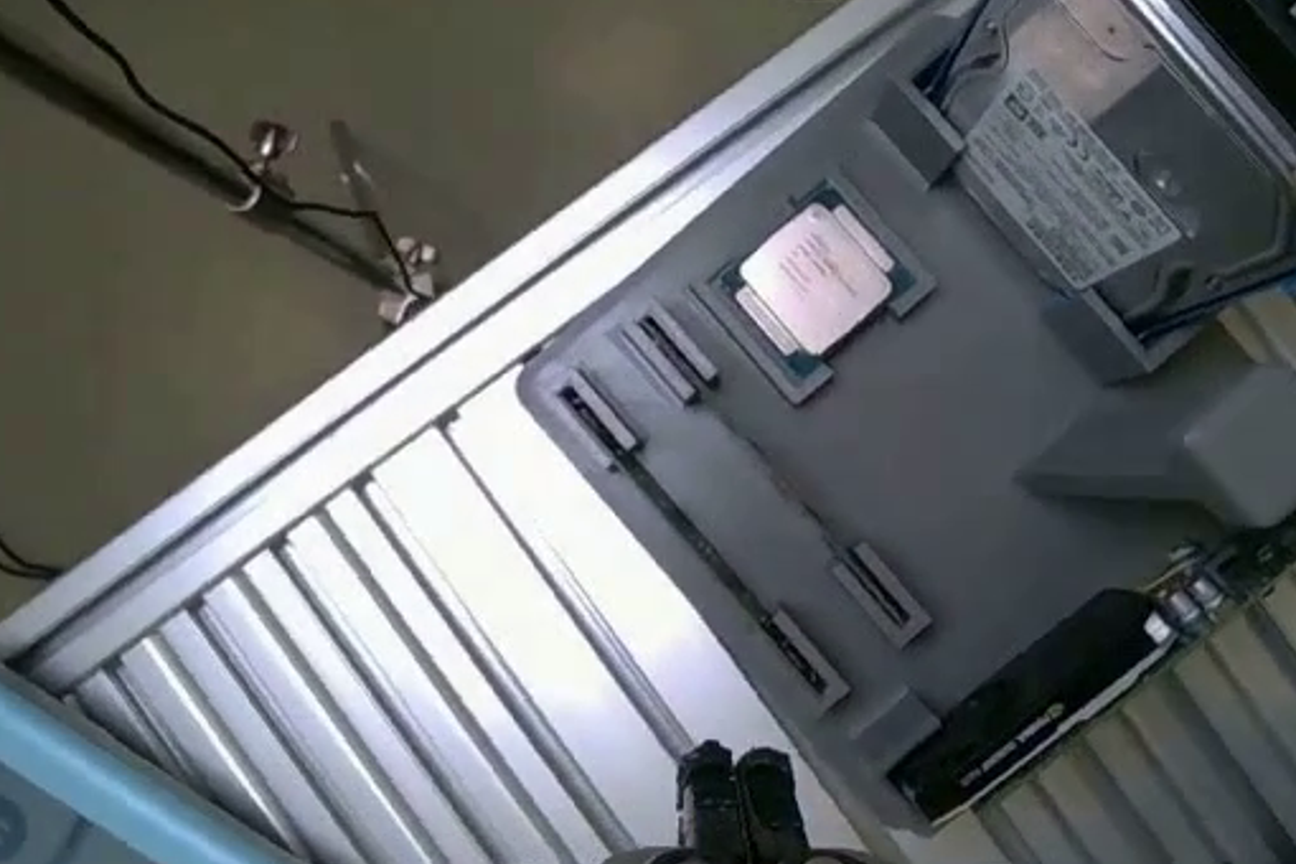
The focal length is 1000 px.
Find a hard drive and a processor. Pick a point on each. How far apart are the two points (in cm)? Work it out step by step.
Hard drive: pixel (1139, 128), depth ≈ 23.7 cm
Processor: pixel (814, 280), depth ≈ 33.9 cm
Gap in the image plane ≈ 6.4 cm
Depth gap = 33.9 - 23.7 = 10.2 cm
Straight-line distance = sqrt(gap in the image plane^2 + depth gap^2) = sqrt(6.4^2 + 10.2^2) = 12.0 cm
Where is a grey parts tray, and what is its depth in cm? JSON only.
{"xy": [987, 395], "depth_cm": 34.9}
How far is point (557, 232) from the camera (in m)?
0.36
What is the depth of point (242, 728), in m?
0.37
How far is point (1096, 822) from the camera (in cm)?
35.9
